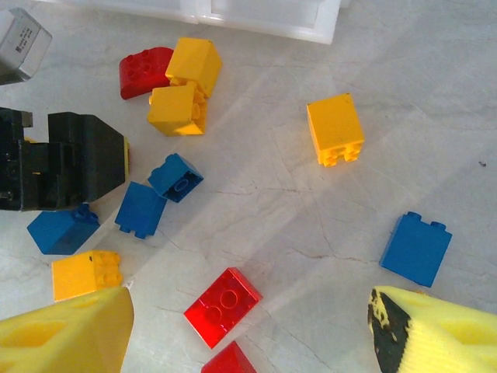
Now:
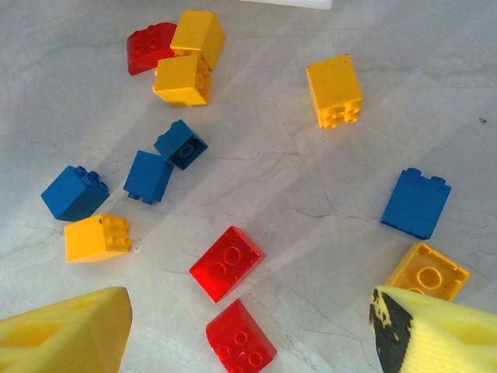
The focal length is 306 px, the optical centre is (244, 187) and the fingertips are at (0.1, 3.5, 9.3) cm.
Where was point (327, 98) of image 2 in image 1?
[328, 138]
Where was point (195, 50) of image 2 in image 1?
[191, 80]
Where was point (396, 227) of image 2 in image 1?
[396, 272]
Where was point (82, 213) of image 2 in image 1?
[70, 246]
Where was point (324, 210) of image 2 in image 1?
[322, 250]
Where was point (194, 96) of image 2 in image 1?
[190, 127]
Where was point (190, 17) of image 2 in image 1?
[187, 45]
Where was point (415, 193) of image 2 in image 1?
[415, 239]
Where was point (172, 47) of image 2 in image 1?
[168, 75]
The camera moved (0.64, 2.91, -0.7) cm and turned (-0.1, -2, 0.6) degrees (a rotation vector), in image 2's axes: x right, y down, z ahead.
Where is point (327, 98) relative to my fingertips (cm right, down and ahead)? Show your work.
Match in image 1: (328, 138)
Lens distortion: small
With the camera's turn undone = (328, 138) rotated by (0.1, 2, -0.6) degrees = (339, 136)
Shift in y = 136 - 98 = 38 px
Pixels from centre = 136 - 187 = -51 px
Depth = (focal length * move down - pixels from centre * move ahead) / shift = (306 * 2.91 - (-51) * (-0.7)) / 38 = (890.46 - 35.7) / 38 = 854.76 / 38 = 22.5 cm
Right of the camera = (x - centre x) * depth / focal length = (327 - 244) * 22.5 / 306 = 6.1 cm
Down from the camera = (y - centre y) * depth / focal length = (98 - 187) * 22.5 / 306 = -6.5 cm
From the fingertips = (right, down, depth) - fingertips = (6.1, -6.5, 22.5) - (0.1, 3.5, 9.3) = (6.0, -10.0, 13.2) cm
Between the fingers? no
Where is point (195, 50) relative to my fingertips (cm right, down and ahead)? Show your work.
Match in image 1: (191, 80)
Lens distortion: small
With the camera's turn undone = (191, 80) rotated by (0.1, 2, -0.6) degrees = (201, 80)
Shift in y = 80 - 50 = 30 px
Pixels from centre = 80 - 187 = -107 px
Depth = (focal length * move down - pixels from centre * move ahead) / shift = (306 * 2.91 - (-107) * (-0.7)) / 30 = (890.46 - 74.9) / 30 = 815.56 / 30 = 27.2 cm
Right of the camera = (x - centre x) * depth / focal length = (195 - 244) * 27.2 / 306 = -4.4 cm
Down from the camera = (y - centre y) * depth / focal length = (50 - 187) * 27.2 / 306 = -12.2 cm
From the fingertips = (right, down, depth) - fingertips = (-4.4, -12.2, 27.2) - (0.1, 3.5, 9.3) = (-4.5, -15.7, 17.9) cm
Between the fingers? no
